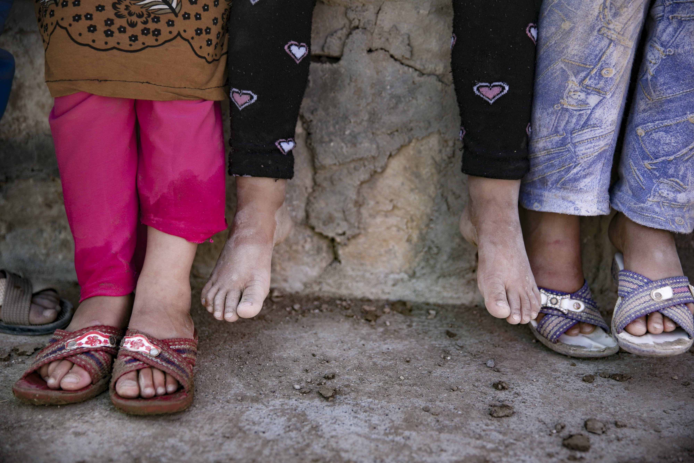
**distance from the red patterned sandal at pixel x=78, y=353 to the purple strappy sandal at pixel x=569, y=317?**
55.9 centimeters

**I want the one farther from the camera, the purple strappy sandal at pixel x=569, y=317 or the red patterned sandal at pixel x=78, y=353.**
the purple strappy sandal

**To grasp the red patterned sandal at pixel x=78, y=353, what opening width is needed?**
7.8 centimeters

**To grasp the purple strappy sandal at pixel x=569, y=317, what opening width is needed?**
8.1 centimeters

